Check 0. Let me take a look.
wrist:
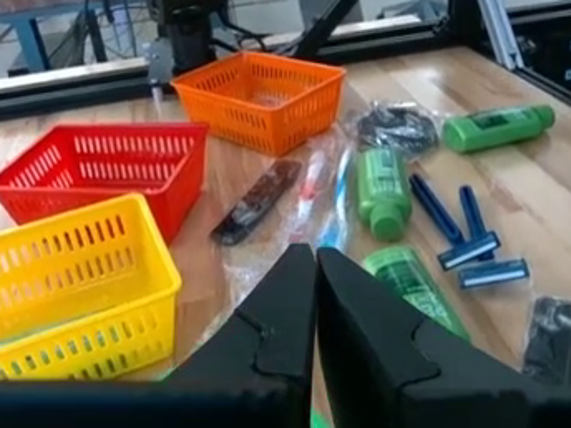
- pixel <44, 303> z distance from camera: 36.3 centimetres.
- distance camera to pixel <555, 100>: 56.2 centimetres.
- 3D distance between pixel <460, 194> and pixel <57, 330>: 30.5 centimetres.
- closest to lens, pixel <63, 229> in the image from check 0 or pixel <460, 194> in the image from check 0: Pixel <63, 229> in the image from check 0.
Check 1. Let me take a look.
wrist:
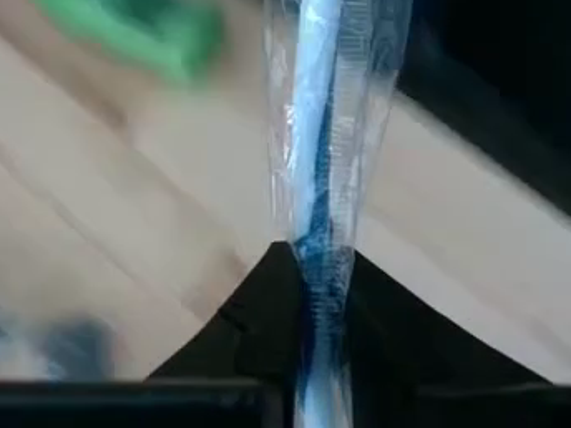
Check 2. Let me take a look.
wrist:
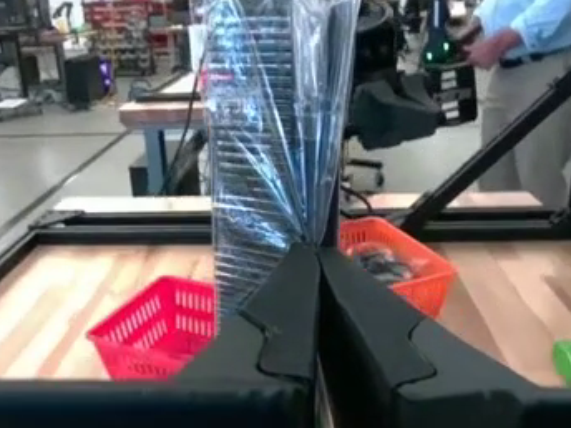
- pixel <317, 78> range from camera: 10.3 centimetres.
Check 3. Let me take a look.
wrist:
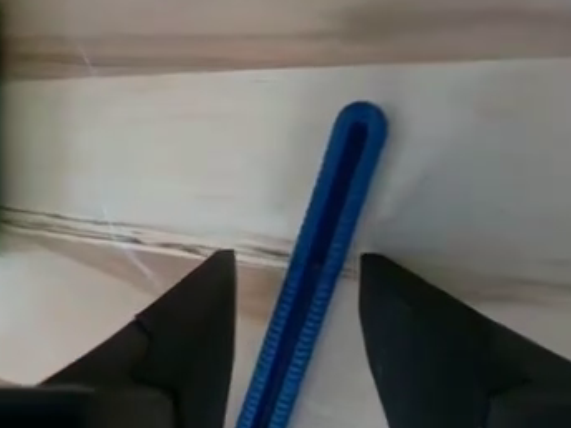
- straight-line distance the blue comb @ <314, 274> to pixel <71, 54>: 6.5 centimetres.
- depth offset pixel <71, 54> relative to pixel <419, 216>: 2.3 centimetres.
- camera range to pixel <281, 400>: 8.7 centimetres.
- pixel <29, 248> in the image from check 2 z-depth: 74.2 centimetres.
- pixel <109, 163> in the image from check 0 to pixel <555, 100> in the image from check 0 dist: 45.5 centimetres.
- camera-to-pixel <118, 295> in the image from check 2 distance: 62.9 centimetres.
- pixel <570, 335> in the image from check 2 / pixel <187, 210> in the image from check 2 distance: 53.8 centimetres.
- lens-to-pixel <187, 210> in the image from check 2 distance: 83.4 centimetres.
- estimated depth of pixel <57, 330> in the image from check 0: 26.6 centimetres.
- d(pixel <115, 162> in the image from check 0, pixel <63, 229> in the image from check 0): 14.7 centimetres.
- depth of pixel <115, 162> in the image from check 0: 48.6 centimetres.
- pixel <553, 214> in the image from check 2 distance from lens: 73.7 centimetres.
